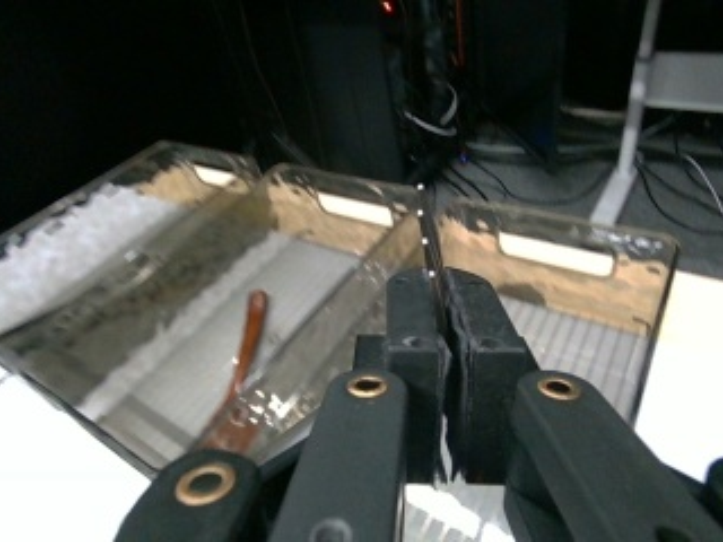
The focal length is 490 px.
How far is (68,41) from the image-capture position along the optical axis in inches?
33.71

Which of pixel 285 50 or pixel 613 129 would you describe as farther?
pixel 613 129

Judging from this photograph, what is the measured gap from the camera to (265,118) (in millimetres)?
1559

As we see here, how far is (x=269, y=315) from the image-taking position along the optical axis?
0.418 meters

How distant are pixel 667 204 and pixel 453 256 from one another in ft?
4.313

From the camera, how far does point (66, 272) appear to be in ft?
1.649

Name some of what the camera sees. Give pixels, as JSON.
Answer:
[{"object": "utensil", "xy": [428, 245]}]

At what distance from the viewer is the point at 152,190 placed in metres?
0.559

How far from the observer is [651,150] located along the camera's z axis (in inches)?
63.06

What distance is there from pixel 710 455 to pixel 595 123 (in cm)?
179.8

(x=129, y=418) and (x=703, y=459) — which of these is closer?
(x=703, y=459)

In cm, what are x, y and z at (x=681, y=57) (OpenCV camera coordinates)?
(87.4, -58.4, 129.4)

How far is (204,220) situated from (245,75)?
1.188 metres

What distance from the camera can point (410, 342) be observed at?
77 millimetres

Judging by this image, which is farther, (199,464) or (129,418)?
(129,418)

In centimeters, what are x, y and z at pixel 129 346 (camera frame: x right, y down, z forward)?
(-17.5, 5.7, 37.9)

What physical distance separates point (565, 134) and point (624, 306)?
1.645 metres

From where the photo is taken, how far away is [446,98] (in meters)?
1.716
